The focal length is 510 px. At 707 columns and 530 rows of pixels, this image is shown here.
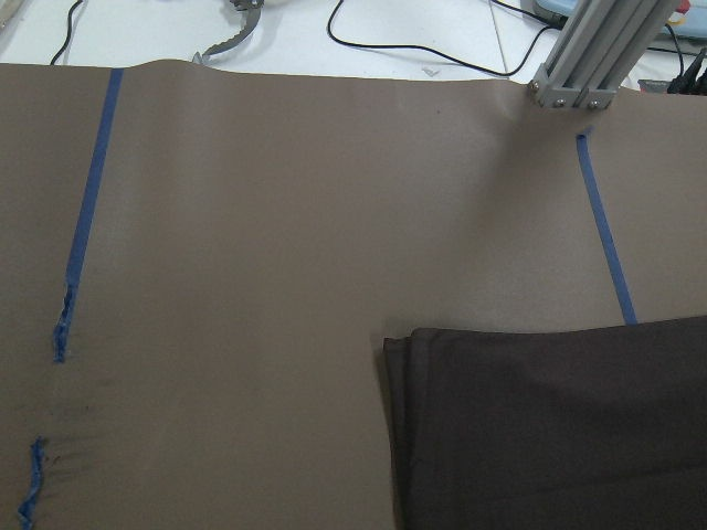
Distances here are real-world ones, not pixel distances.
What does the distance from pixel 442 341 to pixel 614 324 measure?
13.5 centimetres

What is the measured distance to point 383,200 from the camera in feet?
1.343

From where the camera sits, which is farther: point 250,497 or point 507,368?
point 507,368

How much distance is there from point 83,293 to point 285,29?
17.18 inches

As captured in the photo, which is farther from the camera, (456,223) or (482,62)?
(482,62)

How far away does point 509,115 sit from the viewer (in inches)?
18.24

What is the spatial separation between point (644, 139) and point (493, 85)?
14.6 cm

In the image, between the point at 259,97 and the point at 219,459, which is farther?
the point at 259,97

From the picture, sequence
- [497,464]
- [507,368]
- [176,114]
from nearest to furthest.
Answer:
[497,464] < [507,368] < [176,114]

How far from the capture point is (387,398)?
340 mm

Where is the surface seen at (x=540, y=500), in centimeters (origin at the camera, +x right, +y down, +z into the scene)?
(11.6, 14.5, 32.0)

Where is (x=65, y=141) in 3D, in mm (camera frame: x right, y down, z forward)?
(-226, -99, 402)

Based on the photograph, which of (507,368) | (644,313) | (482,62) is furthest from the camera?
(482,62)

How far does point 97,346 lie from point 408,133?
0.292 meters

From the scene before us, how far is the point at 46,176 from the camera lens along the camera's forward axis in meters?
0.387

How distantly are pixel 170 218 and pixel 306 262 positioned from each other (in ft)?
0.350

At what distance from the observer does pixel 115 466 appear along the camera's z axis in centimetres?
30.4

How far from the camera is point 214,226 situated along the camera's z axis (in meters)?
0.383

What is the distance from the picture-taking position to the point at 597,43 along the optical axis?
40.8cm

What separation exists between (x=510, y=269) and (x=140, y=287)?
0.270 metres

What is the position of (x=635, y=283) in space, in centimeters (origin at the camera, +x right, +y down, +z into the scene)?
(21.9, 1.2, 39.9)

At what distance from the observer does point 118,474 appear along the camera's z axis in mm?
303

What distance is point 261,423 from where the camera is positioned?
32.4 centimetres
